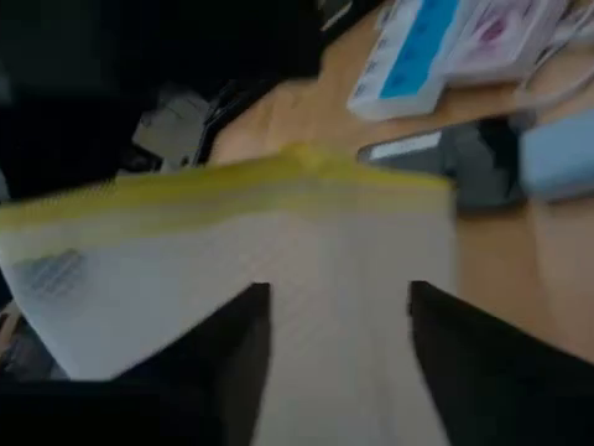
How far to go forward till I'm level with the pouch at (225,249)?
2.6 cm

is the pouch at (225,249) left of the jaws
yes

